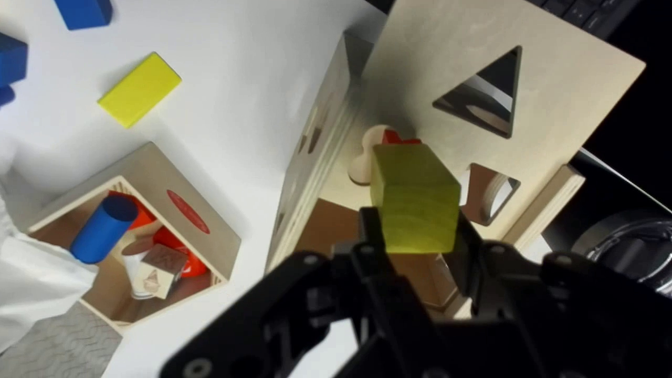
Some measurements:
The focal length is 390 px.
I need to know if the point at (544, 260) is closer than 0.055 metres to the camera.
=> no
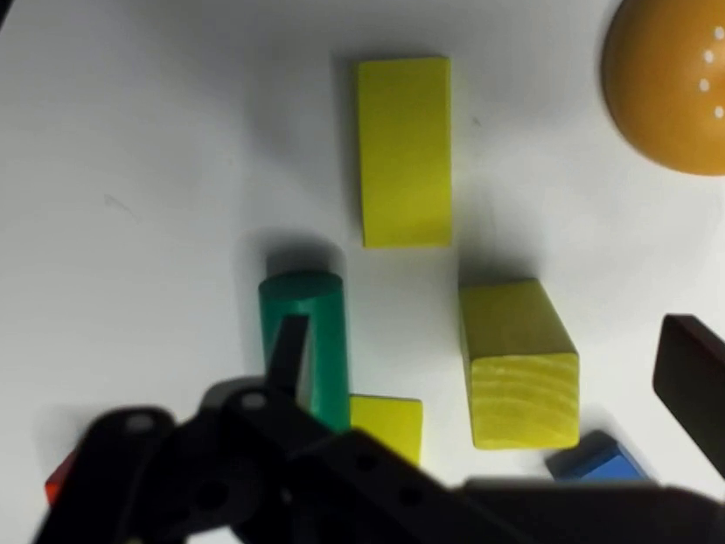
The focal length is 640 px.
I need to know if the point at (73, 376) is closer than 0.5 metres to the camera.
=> yes
